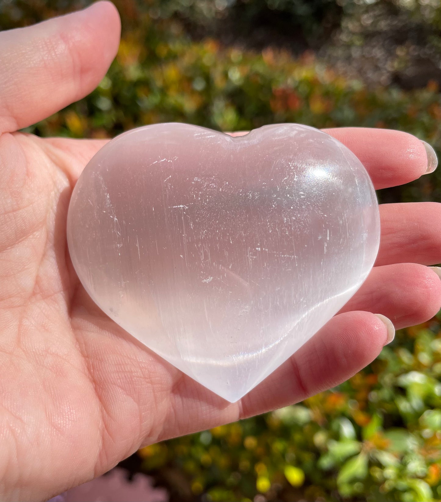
Operator: Give your best guess for how wide the selenite heart is.
A: 8.5 centimeters
B: 18.2 centimeters
C: 39.1 centimeters
Robot: A
Operator: How far is the selenite heart from me, looking through this camera?
A: 17.1 centimeters
B: 8.5 centimeters
Robot: A
